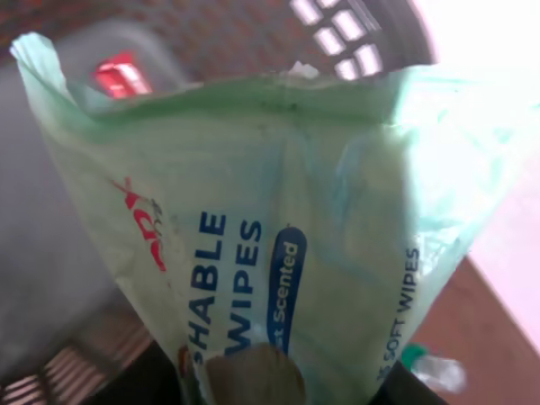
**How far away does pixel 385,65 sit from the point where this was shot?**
29.5cm

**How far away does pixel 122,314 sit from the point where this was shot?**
35.5cm

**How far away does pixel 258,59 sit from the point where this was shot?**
37.2cm

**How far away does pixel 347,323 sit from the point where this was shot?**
6.8cm

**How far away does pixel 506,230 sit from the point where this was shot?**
65.0cm

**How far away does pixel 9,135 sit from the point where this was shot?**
33.3cm

